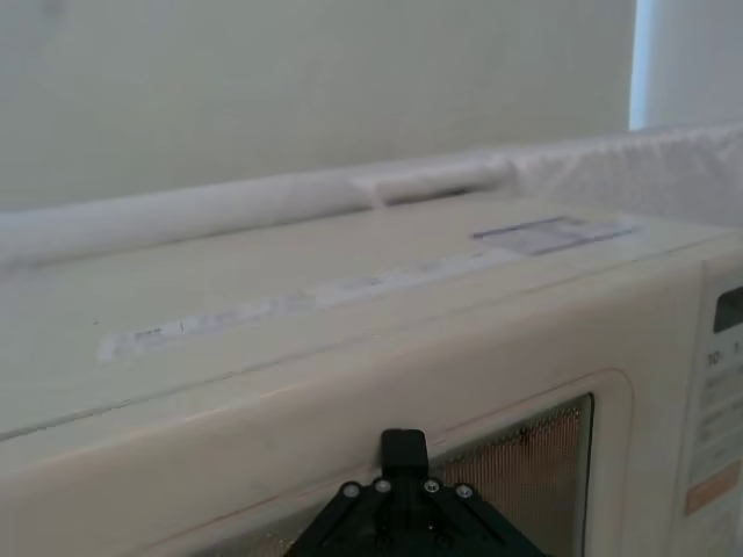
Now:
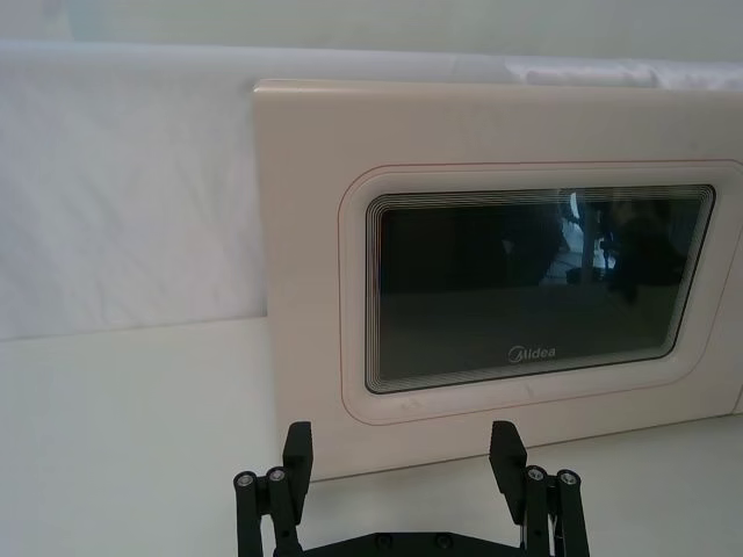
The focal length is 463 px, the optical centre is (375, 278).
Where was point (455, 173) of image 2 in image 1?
[226, 528]
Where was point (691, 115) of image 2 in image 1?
[547, 341]
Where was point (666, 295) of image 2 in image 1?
[562, 516]
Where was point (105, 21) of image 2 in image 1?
out of view
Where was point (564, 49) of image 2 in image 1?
[419, 135]
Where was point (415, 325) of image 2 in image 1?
out of view
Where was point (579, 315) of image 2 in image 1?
out of view
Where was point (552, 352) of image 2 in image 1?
out of view
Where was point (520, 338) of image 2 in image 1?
out of view
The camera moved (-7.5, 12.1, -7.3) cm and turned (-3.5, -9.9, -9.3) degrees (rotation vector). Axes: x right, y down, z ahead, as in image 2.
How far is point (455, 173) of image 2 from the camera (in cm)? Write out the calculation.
Match in image 1: (226, 528)
Lens distortion: small
With the camera's turn undone = (226, 528) rotated by (3.5, 9.9, 9.3) degrees = (280, 464)
Shift in y = 464 - 173 = 291 px
Pixels from centre = 464 - 278 = 186 px
Depth = (focal length * move down - pixels from centre * move ahead) / shift = (463 * 12.1 - 186 * (-7.3)) / 291 = (5602.3 - (-1357.8)) / 291 = 6960.1 / 291 = 23.9 cm
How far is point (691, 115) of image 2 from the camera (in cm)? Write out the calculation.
Match in image 1: (547, 341)
Lens distortion: small
With the camera's turn undone = (547, 341) rotated by (3.5, 9.9, 9.3) degrees = (631, 352)
Shift in y = 352 - 115 = 237 px
Pixels from centre = 352 - 278 = 74 px
Depth = (focal length * move down - pixels from centre * move ahead) / shift = (463 * 12.1 - 74 * (-7.3)) / 237 = (5602.3 - (-540.2)) / 237 = 6142.5 / 237 = 25.9 cm
